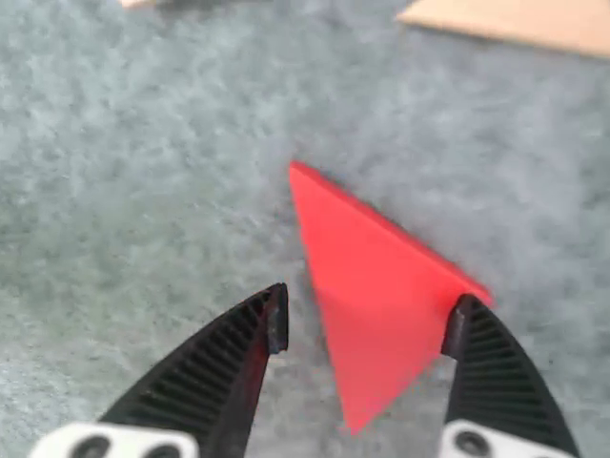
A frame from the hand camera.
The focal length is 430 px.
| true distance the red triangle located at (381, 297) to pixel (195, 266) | 0.06 m |
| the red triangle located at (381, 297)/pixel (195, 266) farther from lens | pixel (195, 266) |
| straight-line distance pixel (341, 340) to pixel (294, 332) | 0.02 m |
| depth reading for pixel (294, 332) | 0.14 m |
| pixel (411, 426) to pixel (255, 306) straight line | 0.08 m |
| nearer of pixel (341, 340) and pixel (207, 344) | pixel (207, 344) |
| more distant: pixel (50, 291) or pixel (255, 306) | pixel (50, 291) |
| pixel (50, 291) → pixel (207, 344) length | 0.09 m |
